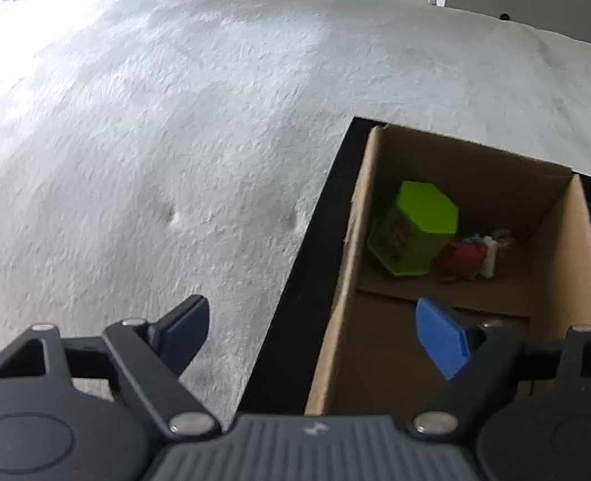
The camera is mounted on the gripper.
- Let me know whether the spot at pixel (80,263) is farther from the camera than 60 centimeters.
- No
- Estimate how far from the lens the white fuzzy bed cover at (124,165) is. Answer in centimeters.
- 39.5 centimeters
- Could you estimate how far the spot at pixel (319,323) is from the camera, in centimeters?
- 28.1 centimeters
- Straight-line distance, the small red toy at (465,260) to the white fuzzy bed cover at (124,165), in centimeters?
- 33.1 centimeters
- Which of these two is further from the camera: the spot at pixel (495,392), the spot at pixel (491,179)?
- The spot at pixel (491,179)
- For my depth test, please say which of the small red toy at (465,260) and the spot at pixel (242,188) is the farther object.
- The spot at pixel (242,188)
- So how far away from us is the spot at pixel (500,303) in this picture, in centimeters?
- 28.3 centimeters
